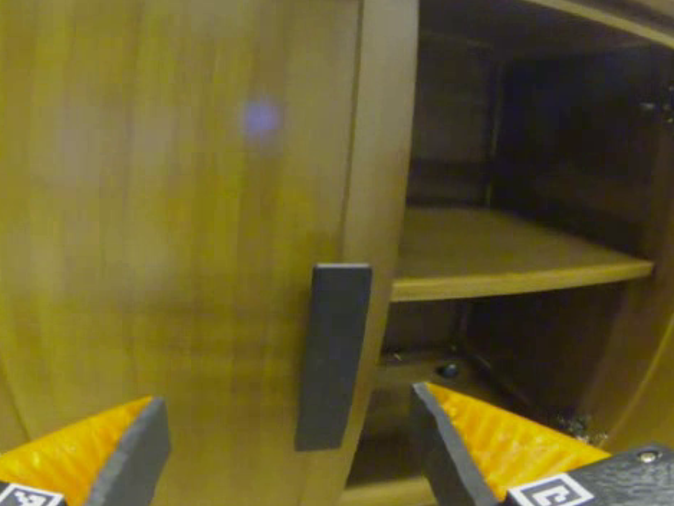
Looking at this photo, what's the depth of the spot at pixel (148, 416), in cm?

12.6cm

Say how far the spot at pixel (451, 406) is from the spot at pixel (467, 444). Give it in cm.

2.3cm

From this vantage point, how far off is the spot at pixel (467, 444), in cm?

10.8cm

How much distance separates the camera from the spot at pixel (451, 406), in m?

0.131m

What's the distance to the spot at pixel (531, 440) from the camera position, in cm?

10.6cm

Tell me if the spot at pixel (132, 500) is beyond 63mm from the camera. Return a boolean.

True

